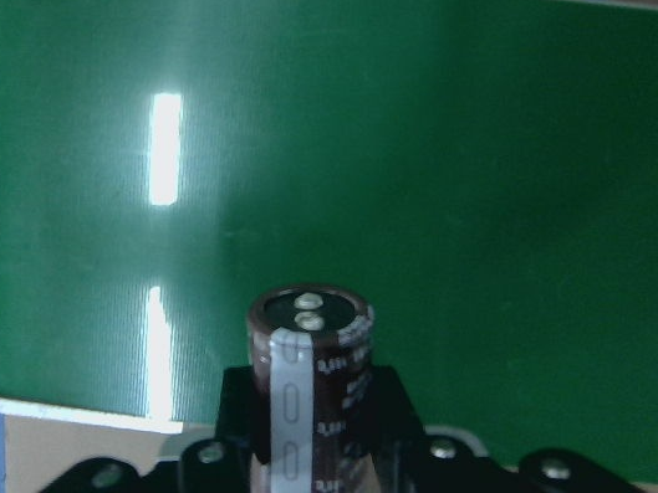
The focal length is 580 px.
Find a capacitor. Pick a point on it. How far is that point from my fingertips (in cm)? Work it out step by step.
Where the fingertips would meet: pixel (307, 403), depth ≈ 16.0 cm
Capacitor: pixel (307, 328), depth ≈ 12.9 cm
Forward = object depth − fingertip depth = 12.9 − 16.0 = -3.1 cm
Right of the fingertips ≈ -0.2 cm
Down from the fingertips ≈ -2.8 cm
Straight-line distance = √(forward² + right² + down²) = √((-3.1)² + (-0.2)² + (-2.8)²) = 4.2 cm
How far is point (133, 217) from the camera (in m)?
0.188
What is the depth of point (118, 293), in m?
0.194
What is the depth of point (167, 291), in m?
0.193
